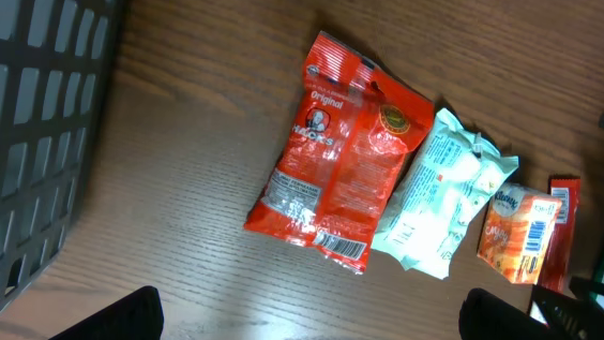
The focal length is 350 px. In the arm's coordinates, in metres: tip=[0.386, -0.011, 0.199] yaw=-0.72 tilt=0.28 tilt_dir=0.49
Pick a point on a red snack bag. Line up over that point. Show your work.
Red snack bag: pixel (364, 118)
Where the gripper would land: (284, 183)
Offset right in the picture: about 0.059 m
Offset up in the picture: about 0.050 m
Picture right, in the arm's axes = (cos(yaw), sin(yaw)) = (cos(-0.72), sin(-0.72)) = (0.752, -0.659)
Picture up, in the arm's axes = (-sin(yaw), cos(yaw)) = (0.659, 0.752)
Move = offset right * picture right + offset up * picture up = 0.059 * (0.752, -0.659) + 0.050 * (0.659, 0.752) = (0.077, -0.001) m
New position = tip + move = (0.386, -0.011) + (0.077, -0.001) = (0.463, -0.012) m
Length of the move = sqrt(0.077^2 + (-0.001)^2) = 0.077 m
Lined up to begin with (within 0.02 m)? 0.077 >= 0.02, so no
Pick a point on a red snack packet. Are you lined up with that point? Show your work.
Red snack packet: pixel (549, 275)
Where the gripper would land: (284, 183)
Offset right in the picture: about 0.255 m
Offset up in the picture: about -0.097 m
Picture right, in the arm's axes = (cos(yaw), sin(yaw)) = (cos(-0.72), sin(-0.72)) = (0.752, -0.659)
Picture up, in the arm's axes = (-sin(yaw), cos(yaw)) = (0.659, 0.752)
Move = offset right * picture right + offset up * picture up = 0.255 * (0.752, -0.659) + (-0.097) * (0.659, 0.752) = (0.128, -0.241) m
New position = tip + move = (0.386, -0.011) + (0.128, -0.241) = (0.514, -0.252) m
Length of the move = sqrt(0.128^2 + (-0.241)^2) = 0.273 m
Lined up (within 0.02 m)? 0.273 >= 0.02, so no
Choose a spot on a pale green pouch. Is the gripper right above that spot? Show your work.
Pale green pouch: pixel (459, 171)
Where the gripper would land: (284, 183)
Offset right in the picture: about 0.142 m
Offset up in the picture: about 0.008 m
Picture right, in the arm's axes = (cos(yaw), sin(yaw)) = (cos(-0.72), sin(-0.72)) = (0.752, -0.659)
Picture up, in the arm's axes = (-sin(yaw), cos(yaw)) = (0.659, 0.752)
Move = offset right * picture right + offset up * picture up = 0.142 * (0.752, -0.659) + 0.008 * (0.659, 0.752) = (0.112, -0.088) m
New position = tip + move = (0.386, -0.011) + (0.112, -0.088) = (0.498, -0.099) m
Length of the move = sqrt(0.112^2 + (-0.088)^2) = 0.142 m
Lined up (within 0.02 m)? 0.142 >= 0.02, so no
